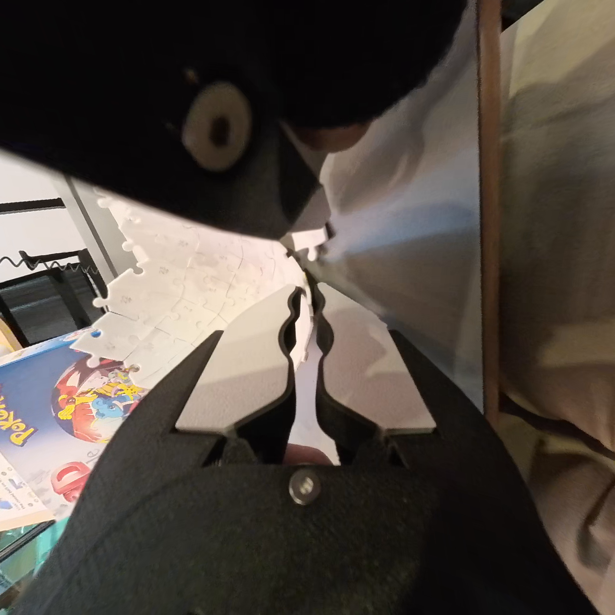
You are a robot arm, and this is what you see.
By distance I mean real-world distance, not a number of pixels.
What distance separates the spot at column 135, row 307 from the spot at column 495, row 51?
~19.5 centimetres
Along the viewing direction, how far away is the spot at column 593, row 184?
~8.7 centimetres
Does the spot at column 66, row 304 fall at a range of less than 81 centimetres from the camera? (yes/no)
no
